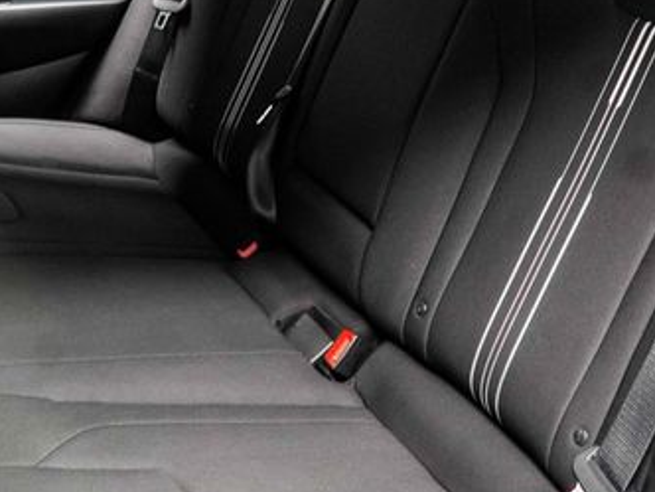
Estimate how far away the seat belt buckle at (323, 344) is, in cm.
111.5
